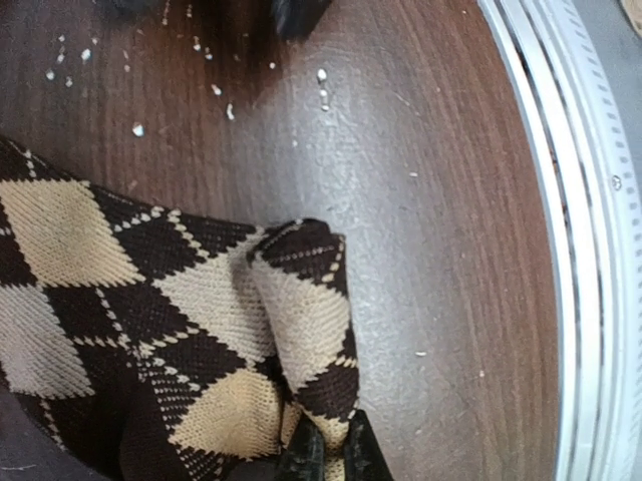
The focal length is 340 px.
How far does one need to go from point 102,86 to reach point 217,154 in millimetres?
50

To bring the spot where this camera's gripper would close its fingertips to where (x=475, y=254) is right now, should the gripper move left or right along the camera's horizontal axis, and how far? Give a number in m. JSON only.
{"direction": "right", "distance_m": 0.057}

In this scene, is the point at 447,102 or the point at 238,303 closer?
the point at 238,303

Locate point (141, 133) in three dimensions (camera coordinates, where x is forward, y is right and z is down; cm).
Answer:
(9.1, -5.9, -3.7)

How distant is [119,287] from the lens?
8.0 cm

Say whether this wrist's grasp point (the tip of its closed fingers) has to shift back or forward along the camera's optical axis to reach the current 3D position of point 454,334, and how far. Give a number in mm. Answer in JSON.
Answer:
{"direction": "forward", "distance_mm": 27}

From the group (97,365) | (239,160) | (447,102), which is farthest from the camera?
(447,102)

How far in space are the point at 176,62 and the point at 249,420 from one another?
4.62 inches

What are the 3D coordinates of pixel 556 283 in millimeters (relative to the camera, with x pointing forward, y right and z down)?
(141, 112, 16)

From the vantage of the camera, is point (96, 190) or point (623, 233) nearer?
point (96, 190)

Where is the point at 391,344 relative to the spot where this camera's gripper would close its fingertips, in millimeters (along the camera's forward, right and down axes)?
(19, 20, -21)

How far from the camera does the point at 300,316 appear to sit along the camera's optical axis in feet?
0.247

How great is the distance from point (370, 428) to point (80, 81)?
0.142 meters

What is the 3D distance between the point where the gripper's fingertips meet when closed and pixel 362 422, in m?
0.015

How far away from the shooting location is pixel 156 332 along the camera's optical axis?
0.268 feet

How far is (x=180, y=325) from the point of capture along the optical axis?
0.084 metres

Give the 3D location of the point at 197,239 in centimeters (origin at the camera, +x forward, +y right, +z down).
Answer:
(9.0, -3.7, -0.3)

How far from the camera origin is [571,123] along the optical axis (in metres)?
0.155

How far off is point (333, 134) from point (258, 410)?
0.091 metres

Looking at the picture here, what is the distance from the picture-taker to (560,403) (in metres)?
0.142

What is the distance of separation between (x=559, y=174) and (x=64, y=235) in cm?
21.1

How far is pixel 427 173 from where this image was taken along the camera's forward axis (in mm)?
120

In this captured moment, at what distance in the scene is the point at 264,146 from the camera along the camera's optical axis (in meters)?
0.103

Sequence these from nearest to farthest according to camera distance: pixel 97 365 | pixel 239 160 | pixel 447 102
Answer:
pixel 97 365
pixel 239 160
pixel 447 102

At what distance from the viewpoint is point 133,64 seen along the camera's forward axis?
90 millimetres

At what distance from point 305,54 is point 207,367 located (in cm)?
10.9

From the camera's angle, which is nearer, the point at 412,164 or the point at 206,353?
the point at 206,353
